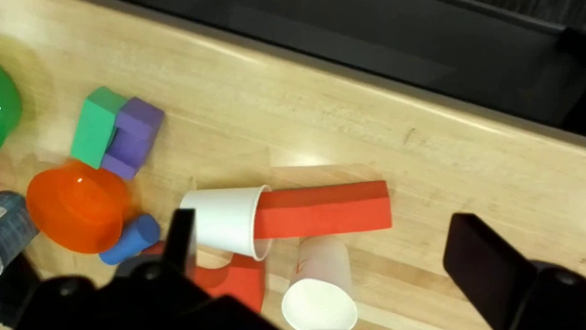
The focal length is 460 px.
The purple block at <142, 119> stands 0.040 meters high.
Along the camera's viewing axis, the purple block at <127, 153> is 0.498 meters out.
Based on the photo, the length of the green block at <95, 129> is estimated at 0.084 meters.
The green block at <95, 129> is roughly 0.039 meters across.
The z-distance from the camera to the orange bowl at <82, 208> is 0.583 meters.
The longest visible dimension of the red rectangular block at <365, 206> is 0.134 meters.
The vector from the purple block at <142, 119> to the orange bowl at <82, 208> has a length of 0.185 meters.
